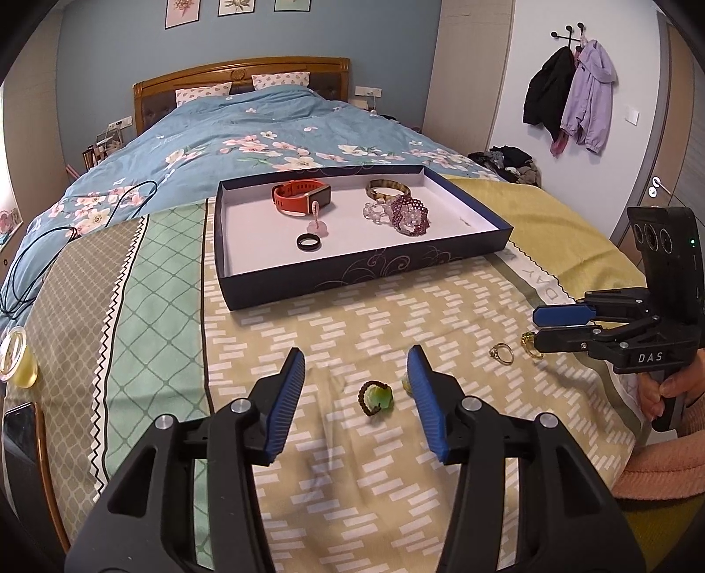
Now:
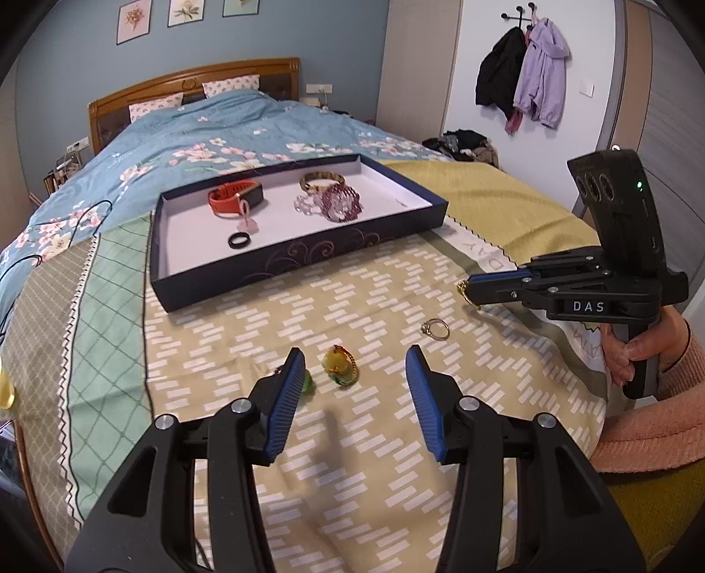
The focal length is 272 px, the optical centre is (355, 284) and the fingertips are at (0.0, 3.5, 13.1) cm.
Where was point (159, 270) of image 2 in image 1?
[224, 264]
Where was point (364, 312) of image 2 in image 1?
[439, 331]
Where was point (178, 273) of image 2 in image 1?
[251, 272]
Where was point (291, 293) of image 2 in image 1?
[367, 305]
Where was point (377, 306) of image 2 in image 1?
[451, 326]
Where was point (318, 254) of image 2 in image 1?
[394, 268]
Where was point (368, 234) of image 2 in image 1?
[441, 252]
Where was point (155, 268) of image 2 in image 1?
[220, 262]
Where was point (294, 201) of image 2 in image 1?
[363, 208]
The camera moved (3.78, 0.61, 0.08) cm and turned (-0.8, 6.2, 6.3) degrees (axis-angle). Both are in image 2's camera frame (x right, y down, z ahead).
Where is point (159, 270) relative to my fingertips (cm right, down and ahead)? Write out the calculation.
In image 1: (224, 264)
Lens distortion: too large to triangulate
Depth ≈ 18.6 cm
Right of the camera ≈ -16.6 cm
Down from the camera ≈ -1.2 cm
From the fingertips = (right, down, depth) - fingertips = (-16.6, -1.2, 18.6) - (0.0, 3.5, 13.1) = (-16.6, -4.7, 5.5) cm
If I closed now, would that point be between the fingertips? no
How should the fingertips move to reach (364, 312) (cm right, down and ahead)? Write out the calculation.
In image 1: (439, 331)
Lens distortion: too large to triangulate
Depth ≈ 19.9 cm
Right of the camera = (x - centre x) × depth / focal length = (364 - 355) × 19.9 / 272 = 0.7 cm
Down from the camera = (y - centre y) × depth / focal length = (312 - 284) × 19.9 / 272 = 2.0 cm
From the fingertips = (right, down, depth) - fingertips = (0.7, 2.0, 19.9) - (0.0, 3.5, 13.1) = (0.7, -1.5, 6.8) cm
If I closed now, would that point be between the fingertips? no
